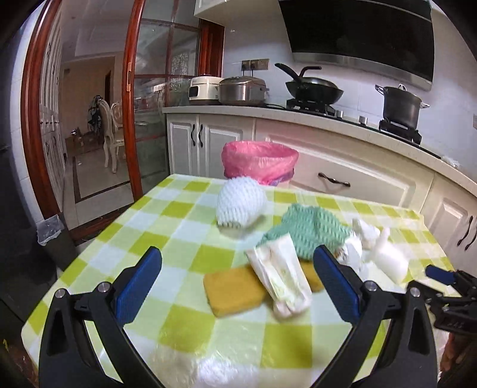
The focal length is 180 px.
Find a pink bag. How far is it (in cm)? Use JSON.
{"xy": [265, 162], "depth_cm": 49.3}
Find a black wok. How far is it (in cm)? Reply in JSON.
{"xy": [313, 89], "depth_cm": 67.5}
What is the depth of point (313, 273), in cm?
20.7
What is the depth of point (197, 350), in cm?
13.9
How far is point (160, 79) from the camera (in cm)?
114.6
